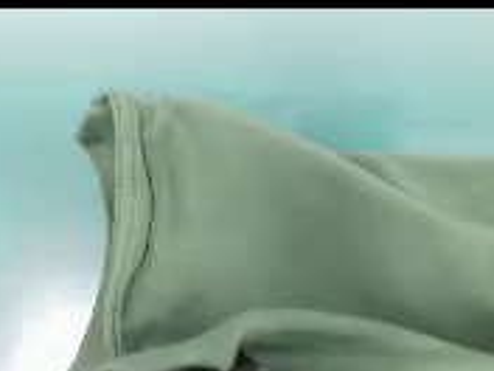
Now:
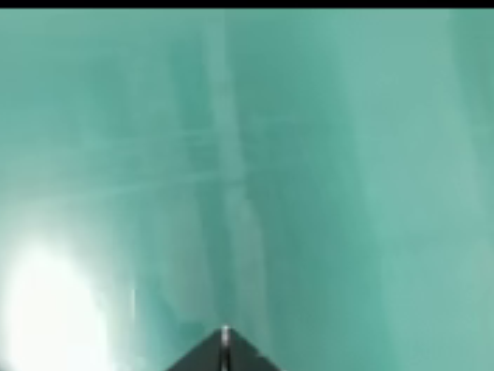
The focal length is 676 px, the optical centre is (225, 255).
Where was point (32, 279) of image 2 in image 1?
out of view
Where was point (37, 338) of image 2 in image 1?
out of view
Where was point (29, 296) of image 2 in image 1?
out of view
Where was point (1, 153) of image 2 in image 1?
out of view
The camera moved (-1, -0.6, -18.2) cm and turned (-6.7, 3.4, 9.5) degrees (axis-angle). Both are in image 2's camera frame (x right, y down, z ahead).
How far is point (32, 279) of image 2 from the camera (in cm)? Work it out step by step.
Same point in image 1: out of view, so can't triangulate
Estimated depth: about 45.3 cm
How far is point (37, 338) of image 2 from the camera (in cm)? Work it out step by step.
Same point in image 1: out of view, so can't triangulate
Estimated depth: about 45.3 cm
